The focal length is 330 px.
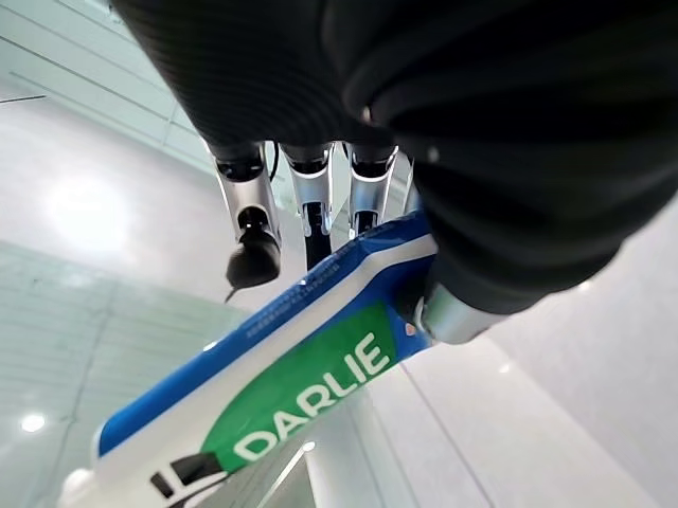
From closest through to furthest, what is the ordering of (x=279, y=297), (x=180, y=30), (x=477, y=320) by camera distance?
(x=180, y=30), (x=477, y=320), (x=279, y=297)

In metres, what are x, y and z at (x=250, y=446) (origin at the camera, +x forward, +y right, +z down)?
(0.098, -0.028, 0.051)

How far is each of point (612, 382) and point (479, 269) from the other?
3.115ft

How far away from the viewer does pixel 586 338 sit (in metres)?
0.833

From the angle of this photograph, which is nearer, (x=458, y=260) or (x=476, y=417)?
(x=458, y=260)

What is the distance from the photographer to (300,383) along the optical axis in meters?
0.098

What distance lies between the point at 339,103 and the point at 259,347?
0.228ft

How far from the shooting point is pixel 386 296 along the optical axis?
10.0cm

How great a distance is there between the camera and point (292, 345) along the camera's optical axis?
9.9 cm

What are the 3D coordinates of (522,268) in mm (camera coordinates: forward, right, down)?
(62, 33, -1)

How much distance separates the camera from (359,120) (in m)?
0.070

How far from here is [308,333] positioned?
0.326 feet

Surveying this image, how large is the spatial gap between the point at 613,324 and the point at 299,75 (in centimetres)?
99.0

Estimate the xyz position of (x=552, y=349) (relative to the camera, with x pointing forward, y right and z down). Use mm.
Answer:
(888, 549, 204)

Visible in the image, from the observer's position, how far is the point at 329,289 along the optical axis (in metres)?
0.100

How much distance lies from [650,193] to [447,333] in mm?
55

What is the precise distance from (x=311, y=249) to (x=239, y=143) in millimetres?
94

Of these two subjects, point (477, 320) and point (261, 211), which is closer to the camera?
point (477, 320)

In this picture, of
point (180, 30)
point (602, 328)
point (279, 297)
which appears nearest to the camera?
point (180, 30)

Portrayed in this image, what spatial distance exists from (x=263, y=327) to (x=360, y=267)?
3.6cm

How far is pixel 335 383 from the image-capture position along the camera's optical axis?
10.1 cm

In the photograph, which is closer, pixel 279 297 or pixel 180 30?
pixel 180 30

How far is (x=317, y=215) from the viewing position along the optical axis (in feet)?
0.569
